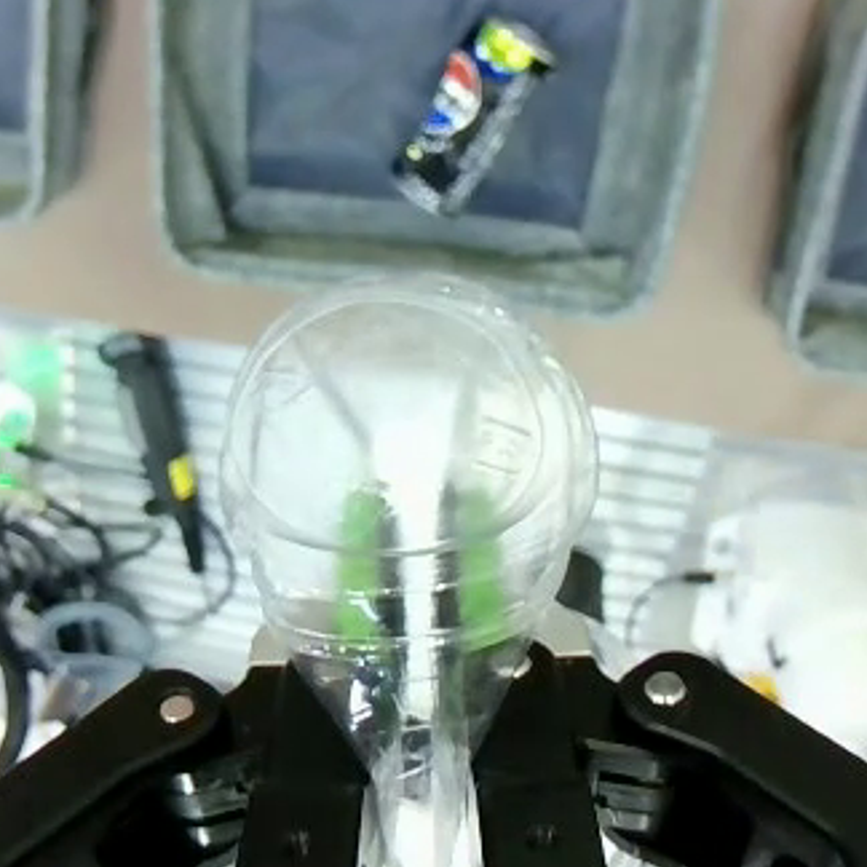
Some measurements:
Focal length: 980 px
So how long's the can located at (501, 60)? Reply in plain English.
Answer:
My estimate is 118mm.
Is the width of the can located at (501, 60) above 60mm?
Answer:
No
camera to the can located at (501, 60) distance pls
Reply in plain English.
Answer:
Close to 507mm.
